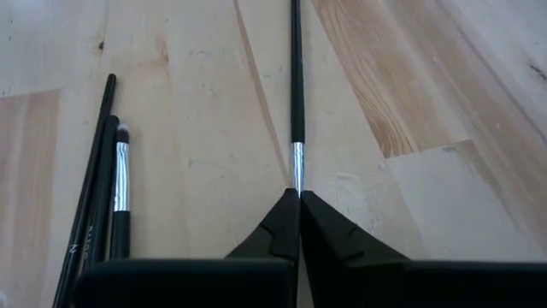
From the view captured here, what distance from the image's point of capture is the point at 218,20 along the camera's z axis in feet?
0.398

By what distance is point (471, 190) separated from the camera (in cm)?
10.0

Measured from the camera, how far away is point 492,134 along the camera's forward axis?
0.360ft

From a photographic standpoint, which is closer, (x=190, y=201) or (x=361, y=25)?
(x=190, y=201)

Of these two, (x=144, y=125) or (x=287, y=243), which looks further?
(x=144, y=125)

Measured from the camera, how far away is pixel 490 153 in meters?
0.106

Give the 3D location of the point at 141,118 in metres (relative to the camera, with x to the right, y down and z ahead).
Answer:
(-0.050, -0.014, 0.105)

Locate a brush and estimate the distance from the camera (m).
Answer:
[297,77], 0.111 m

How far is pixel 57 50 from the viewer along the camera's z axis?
0.113 meters

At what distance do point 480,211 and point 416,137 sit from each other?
0.033 meters

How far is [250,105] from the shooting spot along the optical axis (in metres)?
0.106

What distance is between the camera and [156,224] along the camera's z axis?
0.300 feet

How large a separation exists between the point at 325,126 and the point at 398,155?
0.094 ft

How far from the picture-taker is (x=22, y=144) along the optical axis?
99 millimetres

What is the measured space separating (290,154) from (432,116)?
6.2cm

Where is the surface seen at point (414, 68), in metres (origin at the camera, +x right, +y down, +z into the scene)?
(0.062, -0.038, 0.120)
